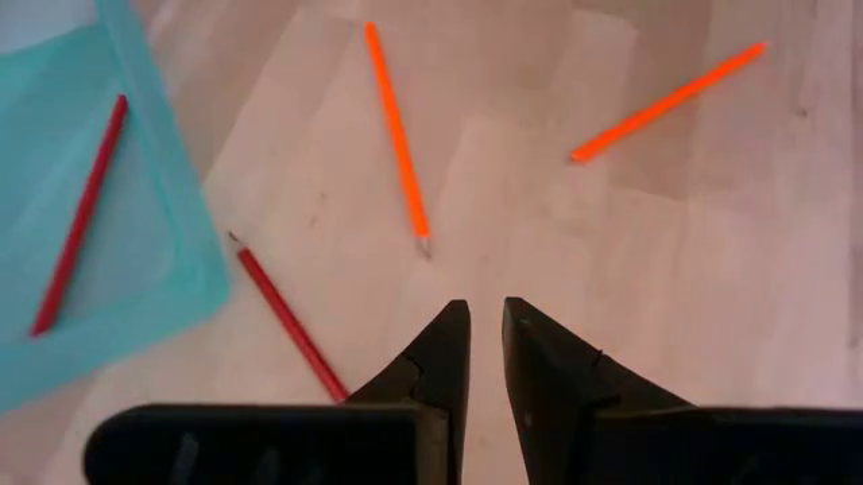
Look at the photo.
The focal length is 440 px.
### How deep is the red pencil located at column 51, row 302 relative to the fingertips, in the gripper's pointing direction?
Roughly 113 millimetres.

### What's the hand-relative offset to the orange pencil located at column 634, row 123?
About 115 millimetres right, 35 millimetres up and 190 millimetres forward.

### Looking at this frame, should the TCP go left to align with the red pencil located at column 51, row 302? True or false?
true

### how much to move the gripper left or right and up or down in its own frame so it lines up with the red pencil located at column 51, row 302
In the end effector's frame, pointing the fingers straight at the red pencil located at column 51, row 302 calls for a shift of 219 millimetres left and 53 millimetres down.

